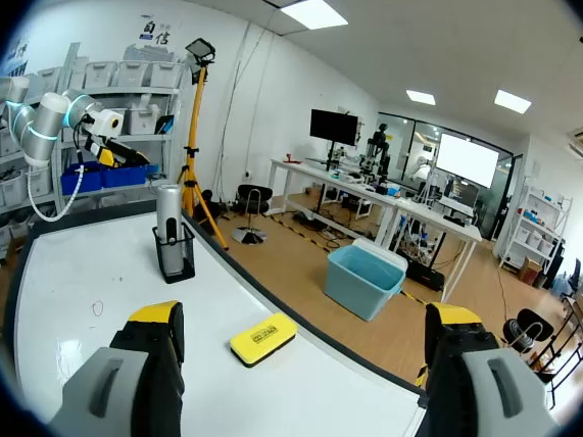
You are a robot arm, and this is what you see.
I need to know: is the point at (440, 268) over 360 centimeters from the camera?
no

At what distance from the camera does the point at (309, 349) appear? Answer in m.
0.308 meters

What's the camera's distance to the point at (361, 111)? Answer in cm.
462.2 centimeters

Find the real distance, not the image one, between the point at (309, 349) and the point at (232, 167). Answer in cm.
282.4 centimeters

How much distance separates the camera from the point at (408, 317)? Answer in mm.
1391 millimeters

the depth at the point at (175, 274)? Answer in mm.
385 millimeters

